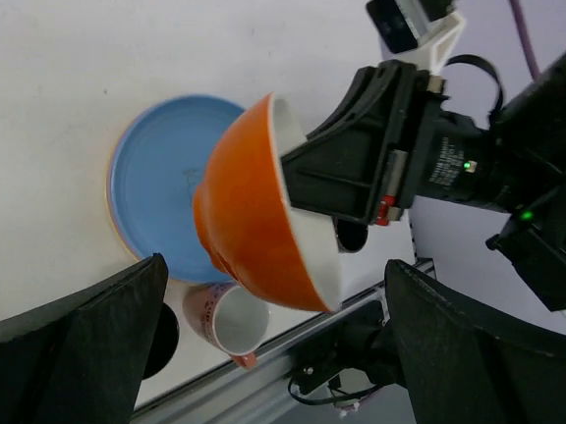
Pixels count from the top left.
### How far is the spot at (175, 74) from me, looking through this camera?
about 44.2 cm

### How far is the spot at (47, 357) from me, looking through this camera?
about 7.8 cm

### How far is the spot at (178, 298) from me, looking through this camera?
about 42.5 cm

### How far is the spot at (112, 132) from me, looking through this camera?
about 39.4 cm

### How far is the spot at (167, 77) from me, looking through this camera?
about 43.6 cm

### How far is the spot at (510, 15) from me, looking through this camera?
about 57.0 cm

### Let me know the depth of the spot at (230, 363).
about 46.8 cm

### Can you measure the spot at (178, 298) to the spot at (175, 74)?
about 25.5 cm

